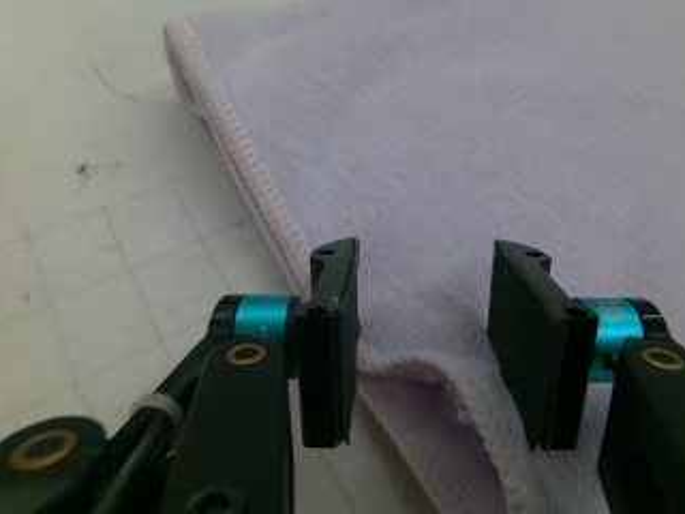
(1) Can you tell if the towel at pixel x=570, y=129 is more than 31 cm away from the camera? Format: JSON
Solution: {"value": false}
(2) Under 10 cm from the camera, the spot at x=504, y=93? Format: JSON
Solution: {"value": false}
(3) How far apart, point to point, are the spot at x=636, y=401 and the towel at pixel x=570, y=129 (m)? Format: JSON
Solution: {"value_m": 0.126}
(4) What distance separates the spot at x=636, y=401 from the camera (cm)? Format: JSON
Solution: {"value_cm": 6.0}
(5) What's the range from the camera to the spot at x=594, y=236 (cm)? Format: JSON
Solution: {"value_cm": 12.7}
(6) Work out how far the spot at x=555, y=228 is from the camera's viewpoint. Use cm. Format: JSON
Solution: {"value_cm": 12.8}
